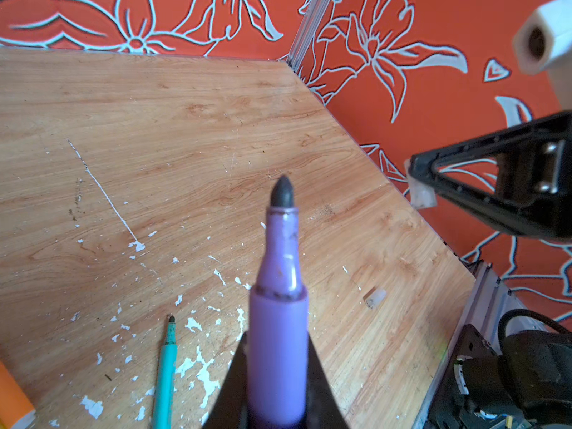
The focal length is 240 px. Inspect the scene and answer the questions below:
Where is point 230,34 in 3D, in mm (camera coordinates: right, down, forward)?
(-137, -415, 570)

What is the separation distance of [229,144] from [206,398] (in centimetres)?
34.6

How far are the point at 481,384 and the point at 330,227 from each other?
0.277 metres

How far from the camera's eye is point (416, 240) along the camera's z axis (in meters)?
0.522

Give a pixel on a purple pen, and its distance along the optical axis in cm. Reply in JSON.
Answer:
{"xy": [279, 319], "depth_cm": 5.6}

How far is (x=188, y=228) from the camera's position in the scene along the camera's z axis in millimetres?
314

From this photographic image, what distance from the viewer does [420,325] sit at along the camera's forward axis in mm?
407

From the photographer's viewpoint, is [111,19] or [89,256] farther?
[111,19]

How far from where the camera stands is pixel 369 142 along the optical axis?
2.283ft

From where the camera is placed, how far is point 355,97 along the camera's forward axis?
0.679m

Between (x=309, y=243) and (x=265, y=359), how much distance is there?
33.8 cm

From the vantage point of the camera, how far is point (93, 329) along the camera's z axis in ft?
0.725

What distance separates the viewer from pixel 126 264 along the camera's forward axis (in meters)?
0.260

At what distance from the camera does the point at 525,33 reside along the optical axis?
175 mm

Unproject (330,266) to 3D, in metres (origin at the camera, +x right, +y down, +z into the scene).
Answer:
(0.069, 0.076, 0.387)

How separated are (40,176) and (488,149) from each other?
0.432m

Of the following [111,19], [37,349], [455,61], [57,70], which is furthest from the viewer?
[455,61]

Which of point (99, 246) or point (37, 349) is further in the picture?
point (99, 246)
